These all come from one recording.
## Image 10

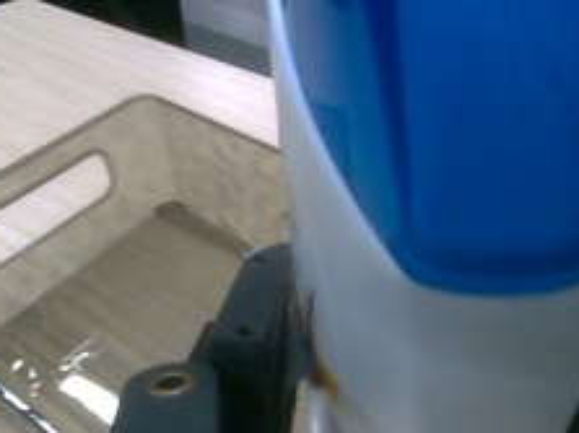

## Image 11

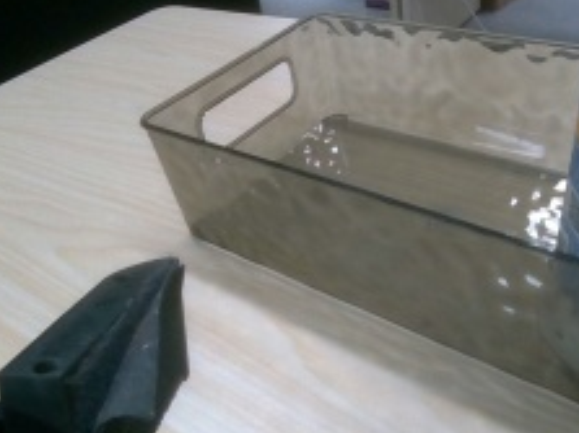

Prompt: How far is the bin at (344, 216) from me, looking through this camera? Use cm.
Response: 23.0 centimeters

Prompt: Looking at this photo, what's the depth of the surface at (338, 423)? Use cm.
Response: 22.5 centimeters

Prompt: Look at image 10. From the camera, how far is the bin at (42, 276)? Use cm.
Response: 31.0 centimeters

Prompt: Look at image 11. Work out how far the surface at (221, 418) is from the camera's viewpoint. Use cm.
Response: 23.9 centimeters

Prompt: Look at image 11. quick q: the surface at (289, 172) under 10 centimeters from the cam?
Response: no

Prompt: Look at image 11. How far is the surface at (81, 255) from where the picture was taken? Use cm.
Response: 34.9 centimeters

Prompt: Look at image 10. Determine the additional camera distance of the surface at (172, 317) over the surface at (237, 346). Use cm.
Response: 22.9 centimeters

